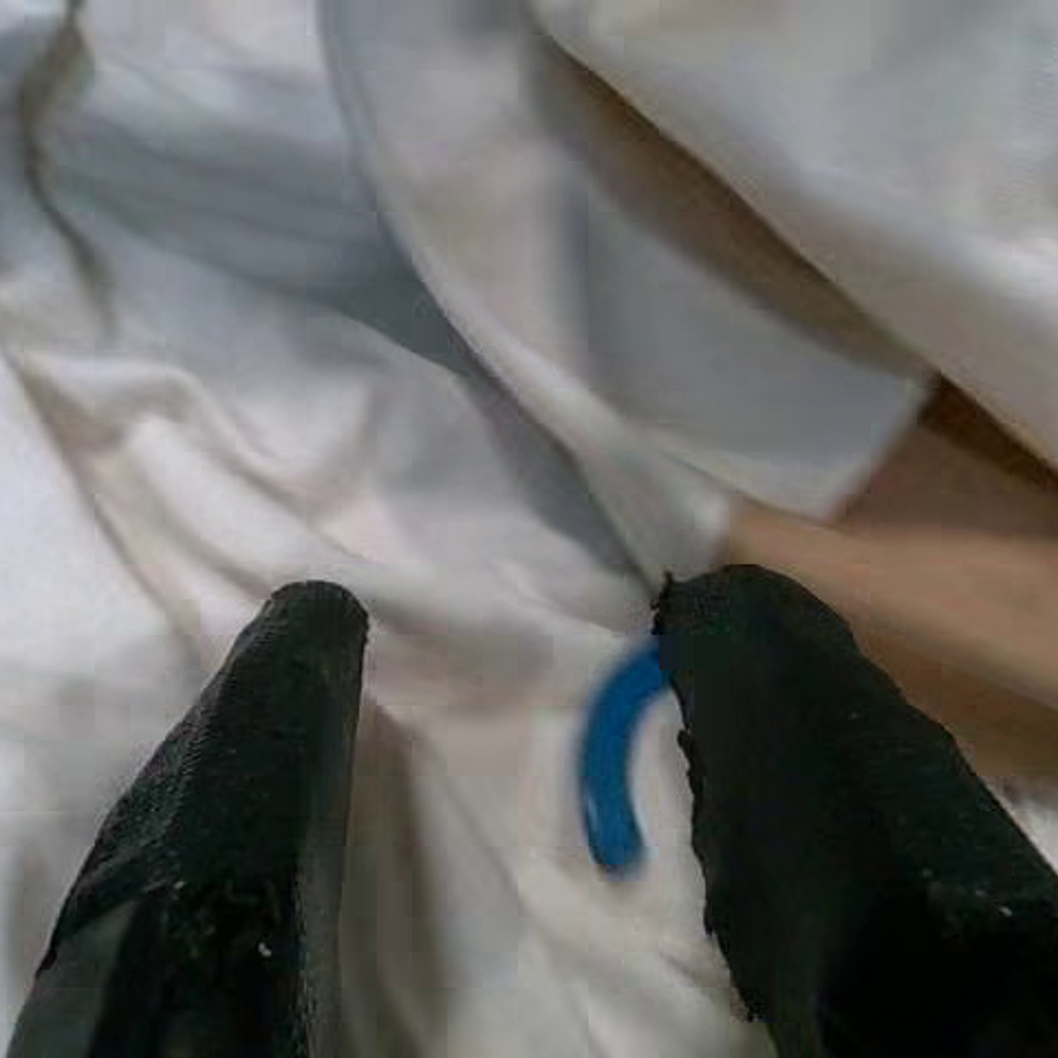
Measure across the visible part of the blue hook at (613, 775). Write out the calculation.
Actual span ≈ 2.5 cm
Opposite edges: (602, 869), (629, 651)
Span in pixels = √((629 - 602)² + (869 - 651)²) = 220 px
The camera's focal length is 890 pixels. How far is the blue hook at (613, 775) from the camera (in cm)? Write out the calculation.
Depth = focal length × actual span / span in pixels = 890 × 2.5 / 220 = 10.1 cm
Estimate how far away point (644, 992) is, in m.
0.090
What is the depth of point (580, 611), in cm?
11.1
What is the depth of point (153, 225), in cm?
15.1
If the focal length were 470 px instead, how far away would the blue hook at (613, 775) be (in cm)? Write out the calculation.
Depth = focal length × actual span / span in pixels = 470 × 2.5 / 220 = 5.3 cm
